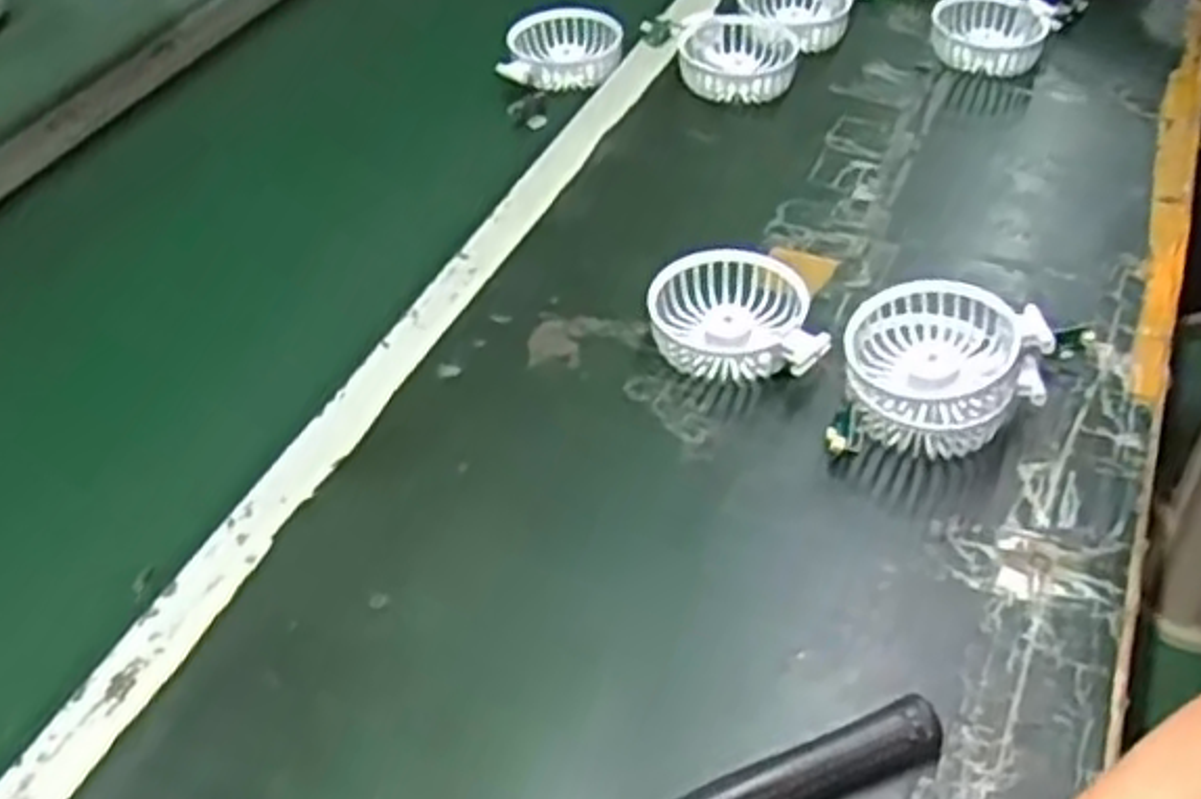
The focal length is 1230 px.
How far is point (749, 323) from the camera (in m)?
0.70
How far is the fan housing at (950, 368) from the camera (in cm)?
67.4
